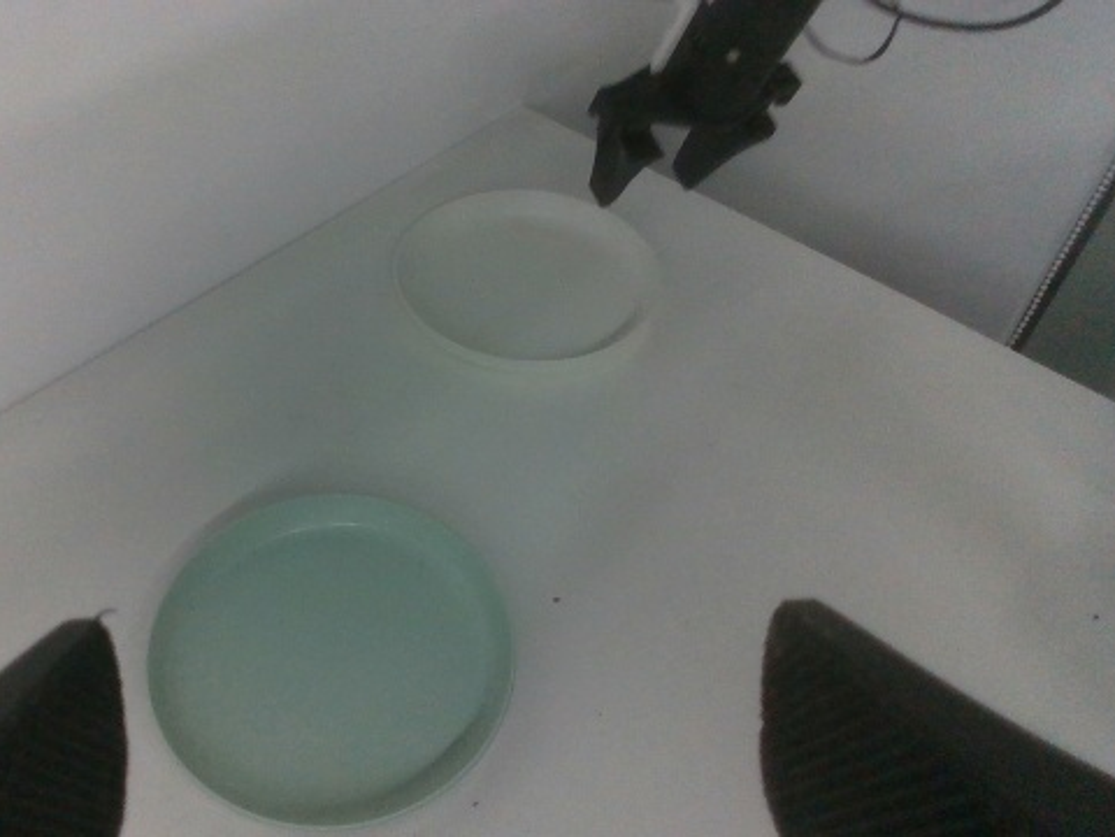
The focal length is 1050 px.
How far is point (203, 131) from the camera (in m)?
0.68
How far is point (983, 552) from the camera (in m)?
0.61
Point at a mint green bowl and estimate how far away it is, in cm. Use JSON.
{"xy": [331, 659], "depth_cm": 57.0}
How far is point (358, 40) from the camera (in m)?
0.75
